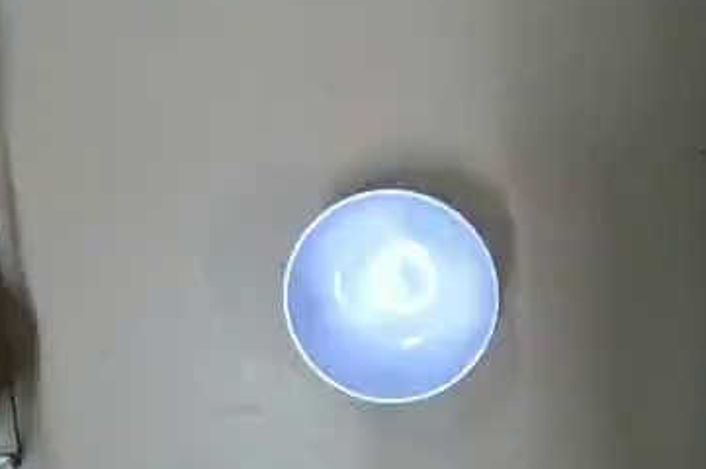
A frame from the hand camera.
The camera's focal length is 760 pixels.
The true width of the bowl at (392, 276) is 138 millimetres.
